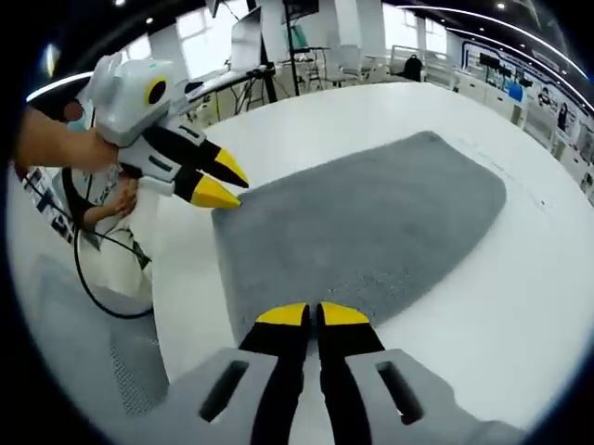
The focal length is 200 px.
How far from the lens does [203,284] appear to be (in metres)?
0.171

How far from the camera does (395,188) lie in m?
0.190

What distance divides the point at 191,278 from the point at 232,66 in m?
0.913

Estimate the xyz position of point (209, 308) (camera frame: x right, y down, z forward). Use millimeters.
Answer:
(-92, 86, 154)

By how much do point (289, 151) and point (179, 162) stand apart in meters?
0.178

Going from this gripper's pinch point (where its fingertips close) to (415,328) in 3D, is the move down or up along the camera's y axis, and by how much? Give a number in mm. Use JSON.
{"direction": "down", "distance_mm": 33}

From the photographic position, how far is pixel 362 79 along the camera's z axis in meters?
2.749

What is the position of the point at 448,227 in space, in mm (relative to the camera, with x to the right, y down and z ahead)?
(134, 10, 150)

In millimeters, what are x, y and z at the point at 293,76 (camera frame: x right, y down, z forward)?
(-122, -1324, 1496)

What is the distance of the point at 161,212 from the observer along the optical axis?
0.258 metres

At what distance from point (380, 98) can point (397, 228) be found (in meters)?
0.502

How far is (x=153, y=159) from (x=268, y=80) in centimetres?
73.9

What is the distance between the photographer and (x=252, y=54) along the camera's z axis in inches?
18.56

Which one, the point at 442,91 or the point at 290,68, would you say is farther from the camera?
the point at 290,68

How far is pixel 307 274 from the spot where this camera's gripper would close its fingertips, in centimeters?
2.2

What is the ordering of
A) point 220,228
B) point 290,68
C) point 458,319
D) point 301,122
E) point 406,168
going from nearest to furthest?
point 458,319, point 220,228, point 406,168, point 301,122, point 290,68

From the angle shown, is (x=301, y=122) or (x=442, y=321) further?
(x=301, y=122)

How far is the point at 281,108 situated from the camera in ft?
1.572

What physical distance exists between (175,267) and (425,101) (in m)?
0.742

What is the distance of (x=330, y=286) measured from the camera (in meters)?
0.133

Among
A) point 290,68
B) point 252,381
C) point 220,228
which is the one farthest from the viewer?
point 290,68

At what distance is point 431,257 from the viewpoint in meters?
0.136

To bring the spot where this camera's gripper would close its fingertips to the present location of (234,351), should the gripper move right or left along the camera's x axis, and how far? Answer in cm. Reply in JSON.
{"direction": "left", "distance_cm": 3.8}

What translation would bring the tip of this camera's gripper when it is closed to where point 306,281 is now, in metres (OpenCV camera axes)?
(-0.011, -0.008, 0.011)

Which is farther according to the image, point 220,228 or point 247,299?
point 220,228

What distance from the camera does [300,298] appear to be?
0.426 ft

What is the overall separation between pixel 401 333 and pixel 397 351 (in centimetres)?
8.6
